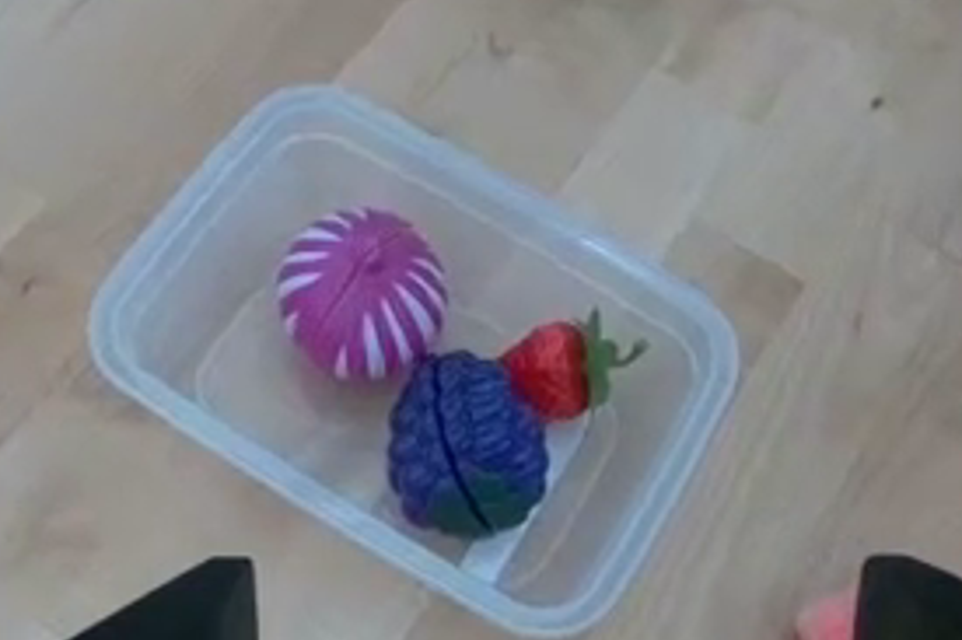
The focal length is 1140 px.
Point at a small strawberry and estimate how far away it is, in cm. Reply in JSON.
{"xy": [561, 361], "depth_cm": 36.2}
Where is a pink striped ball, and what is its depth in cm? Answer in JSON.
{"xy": [358, 274], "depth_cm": 35.1}
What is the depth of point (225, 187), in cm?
35.1
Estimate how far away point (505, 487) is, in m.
0.334
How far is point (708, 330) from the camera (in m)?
0.345
